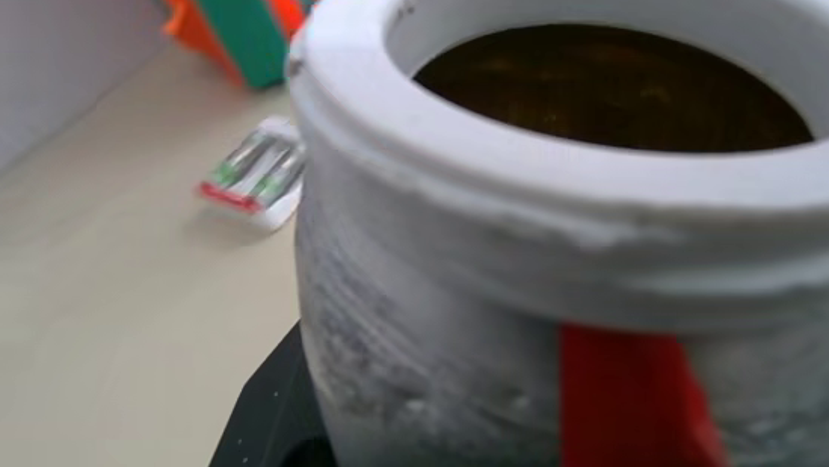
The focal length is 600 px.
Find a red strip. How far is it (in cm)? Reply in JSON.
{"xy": [644, 466], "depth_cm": 5.5}
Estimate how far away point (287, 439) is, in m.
0.06
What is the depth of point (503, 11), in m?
0.07
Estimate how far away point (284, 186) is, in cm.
29.7
